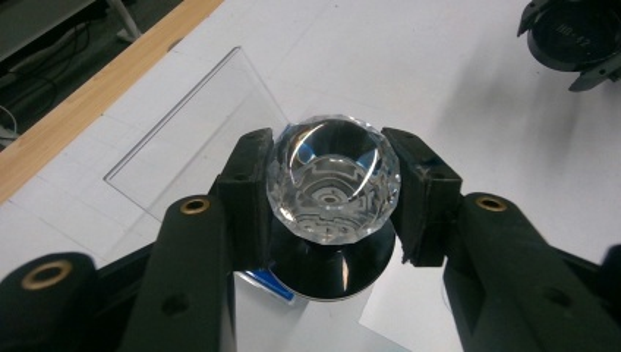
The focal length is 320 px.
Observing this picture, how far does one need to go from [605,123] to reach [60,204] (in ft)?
1.66

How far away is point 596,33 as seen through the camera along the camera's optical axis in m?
0.20

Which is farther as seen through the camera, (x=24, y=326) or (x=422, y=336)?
(x=422, y=336)

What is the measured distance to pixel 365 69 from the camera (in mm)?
352

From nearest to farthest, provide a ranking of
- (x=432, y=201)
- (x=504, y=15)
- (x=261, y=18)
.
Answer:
(x=432, y=201) < (x=504, y=15) < (x=261, y=18)

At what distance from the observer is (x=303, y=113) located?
1.072 ft

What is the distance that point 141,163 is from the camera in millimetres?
206

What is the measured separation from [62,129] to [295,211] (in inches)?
16.44

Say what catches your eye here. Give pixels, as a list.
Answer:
- stamp (333, 176)

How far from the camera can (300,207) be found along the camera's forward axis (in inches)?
3.55

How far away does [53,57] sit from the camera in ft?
5.35

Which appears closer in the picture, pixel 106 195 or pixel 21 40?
pixel 106 195

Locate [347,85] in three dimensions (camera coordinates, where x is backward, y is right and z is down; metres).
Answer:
(-0.342, 0.040, -0.097)

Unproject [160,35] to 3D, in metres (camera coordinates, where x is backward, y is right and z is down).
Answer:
(-0.460, -0.219, -0.205)

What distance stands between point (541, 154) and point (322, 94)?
0.21 metres

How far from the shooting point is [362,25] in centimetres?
39.6

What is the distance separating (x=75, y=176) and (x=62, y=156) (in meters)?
0.04

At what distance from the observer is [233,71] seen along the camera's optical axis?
0.810 feet
